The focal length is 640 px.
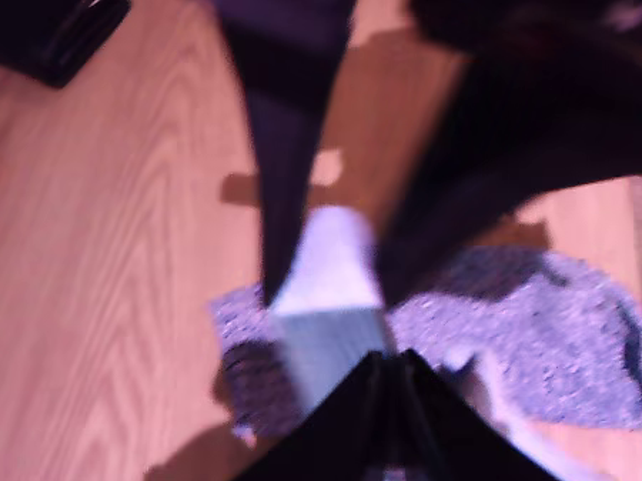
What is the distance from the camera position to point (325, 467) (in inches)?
3.42

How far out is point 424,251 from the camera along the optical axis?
14.6 cm

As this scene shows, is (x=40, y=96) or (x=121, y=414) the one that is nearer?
(x=121, y=414)

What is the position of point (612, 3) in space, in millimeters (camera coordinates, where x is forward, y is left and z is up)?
(117, -55, 44)

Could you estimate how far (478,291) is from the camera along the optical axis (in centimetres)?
32.9

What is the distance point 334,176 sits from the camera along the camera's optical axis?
0.394m

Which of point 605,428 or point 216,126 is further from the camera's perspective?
point 216,126

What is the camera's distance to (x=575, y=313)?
31.1 centimetres

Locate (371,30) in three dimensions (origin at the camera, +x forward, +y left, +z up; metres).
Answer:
(0.437, -0.035, 0.143)

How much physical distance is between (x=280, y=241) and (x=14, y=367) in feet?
1.002

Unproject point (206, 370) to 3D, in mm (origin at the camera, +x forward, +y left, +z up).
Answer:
(360, 62, -71)

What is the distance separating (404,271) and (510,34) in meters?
0.057

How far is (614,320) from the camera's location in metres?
0.303

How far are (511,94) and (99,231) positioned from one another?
1.108 feet

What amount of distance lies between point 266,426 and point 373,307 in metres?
0.189

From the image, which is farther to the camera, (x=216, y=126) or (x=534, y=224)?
(x=216, y=126)

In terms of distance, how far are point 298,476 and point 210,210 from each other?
330 mm

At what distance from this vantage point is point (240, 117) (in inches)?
16.94

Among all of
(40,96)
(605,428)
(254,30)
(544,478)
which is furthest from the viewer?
(40,96)

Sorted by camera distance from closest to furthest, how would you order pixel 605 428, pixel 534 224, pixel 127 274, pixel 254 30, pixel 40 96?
pixel 254 30, pixel 605 428, pixel 534 224, pixel 127 274, pixel 40 96

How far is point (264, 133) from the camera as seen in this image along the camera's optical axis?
125 millimetres

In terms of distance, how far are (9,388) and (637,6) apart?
0.378m

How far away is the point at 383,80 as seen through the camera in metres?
0.417
